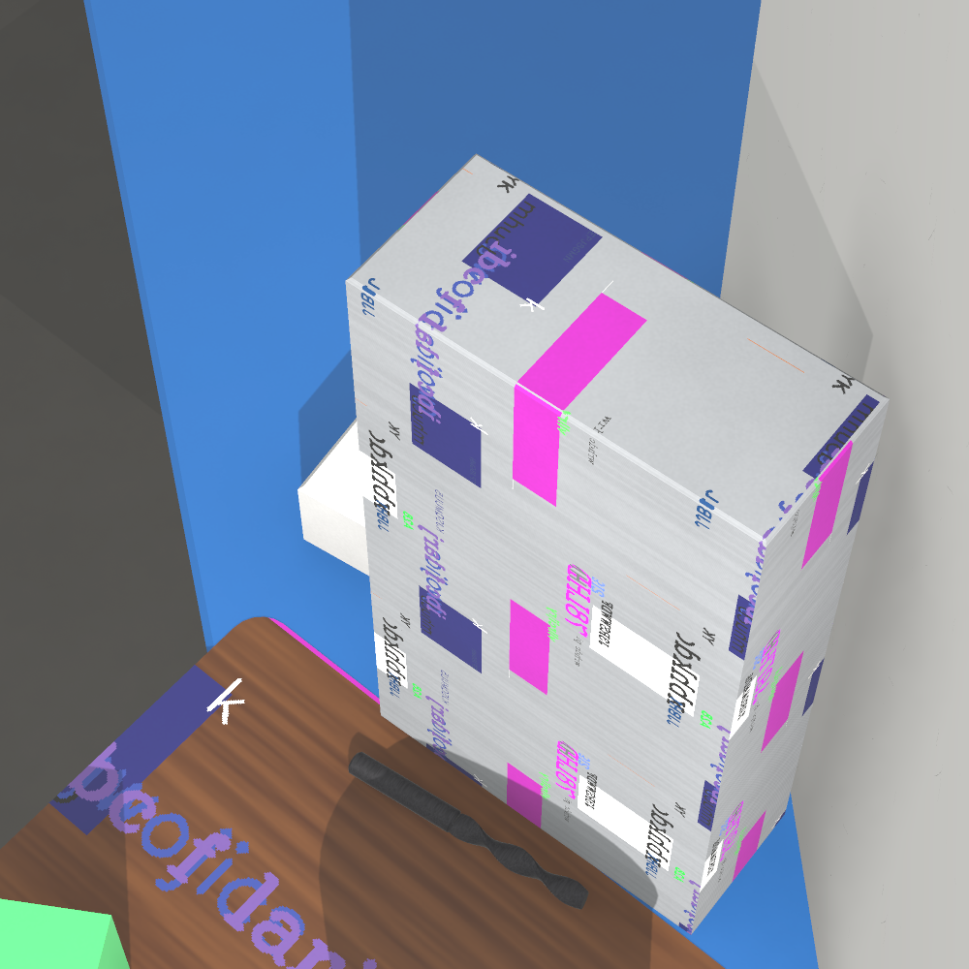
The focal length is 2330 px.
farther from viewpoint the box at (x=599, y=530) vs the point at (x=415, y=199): the point at (x=415, y=199)
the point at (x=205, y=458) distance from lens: 620 mm
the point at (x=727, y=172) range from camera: 674 mm
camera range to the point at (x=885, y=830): 456 mm
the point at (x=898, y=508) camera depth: 426 mm
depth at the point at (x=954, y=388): 378 mm
